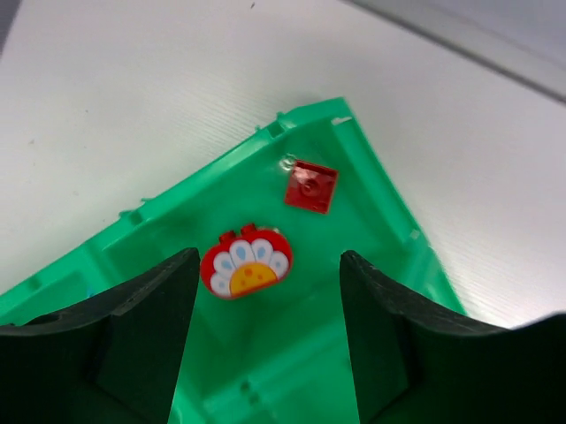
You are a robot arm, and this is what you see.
Q: pixel (210,304) or pixel (153,355) nearer to camera
A: Of pixel (210,304) and pixel (153,355), the lower depth value goes to pixel (153,355).
Q: Guess how far pixel (229,128) is from the lens. Measure in inches.
A: The distance from the camera to pixel (229,128) is 10.2 inches.
Q: What's the straight distance from pixel (135,102) over to pixel (210,304) (inches)?
A: Measured in 3D, the distance from pixel (135,102) to pixel (210,304) is 6.3 inches.
Q: Depth to pixel (332,182), please. Measure in inches.
A: Seen from the camera, pixel (332,182) lies at a depth of 9.4 inches.
Q: How far from pixel (267,200) is pixel (229,128) (inches)?
A: The distance separating pixel (229,128) and pixel (267,200) is roughly 2.4 inches.
Q: is pixel (267,200) further away than 5.1 inches from cam
A: Yes.
Q: Are the camera and pixel (303,241) separated by more than 20 inches?
A: No.
